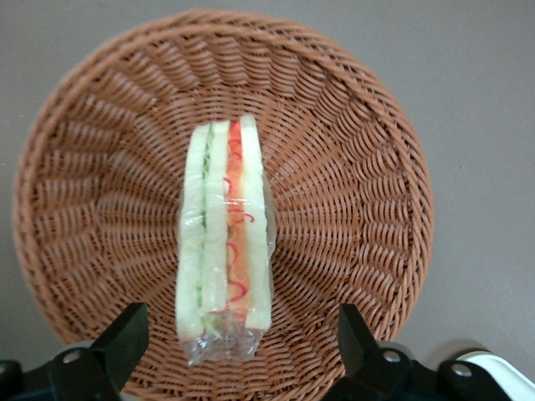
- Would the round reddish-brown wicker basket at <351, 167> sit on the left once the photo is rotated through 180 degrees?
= yes
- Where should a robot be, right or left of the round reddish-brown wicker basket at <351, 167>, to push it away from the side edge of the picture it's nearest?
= right
